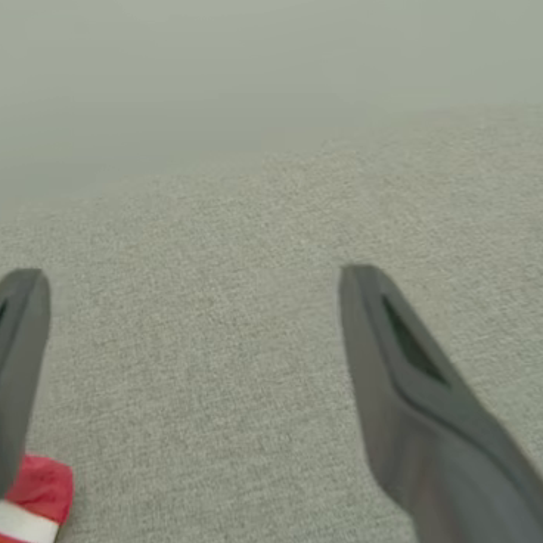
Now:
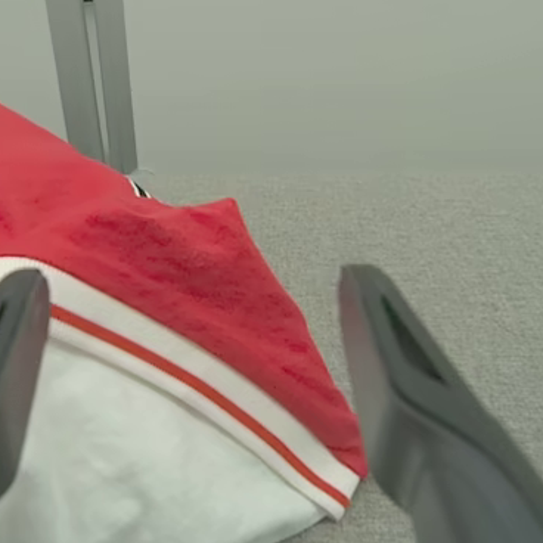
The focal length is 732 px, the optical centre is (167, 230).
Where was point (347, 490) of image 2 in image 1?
[46, 541]
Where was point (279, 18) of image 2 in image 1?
[23, 40]
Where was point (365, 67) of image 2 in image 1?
[120, 73]
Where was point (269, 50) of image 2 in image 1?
[22, 74]
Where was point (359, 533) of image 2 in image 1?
out of view
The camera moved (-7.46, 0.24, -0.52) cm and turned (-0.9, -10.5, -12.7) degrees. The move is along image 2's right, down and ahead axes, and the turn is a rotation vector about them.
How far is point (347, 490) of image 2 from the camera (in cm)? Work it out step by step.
Match in image 1: (46, 541)
Lens distortion: small
With the camera's turn undone = (46, 541) rotated by (0.9, 10.5, 12.7) degrees = (118, 503)
Parallax in x = 118 − 347 = -229 px
Pixels from centre = 118 − 167 = -49 px
Depth = (focal length × move right − pixels from centre × move ahead) ÷ parallax = (732 × (-7.46) − (-49) × (-0.52)) ÷ (-229) = (-5460.72 − 25.48) ÷ (-229) = -5486.2 ÷ (-229) = 24.0 cm
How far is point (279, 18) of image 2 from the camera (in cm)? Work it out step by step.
Match in image 1: (23, 40)
Lens distortion: small
With the camera's turn undone = (23, 40) rotated by (0.9, 10.5, 12.7) degrees = (203, 18)
Parallax in x = 203 − 279 = -76 px
Pixels from centre = 203 − 167 = 36 px
Depth = (focal length × move right − pixels from centre × move ahead) ÷ parallax = (732 × (-7.46) − 36 × (-0.52)) ÷ (-76) = (-5460.72 − (-18.72)) ÷ (-76) = -5442 ÷ (-76) = 71.6 cm
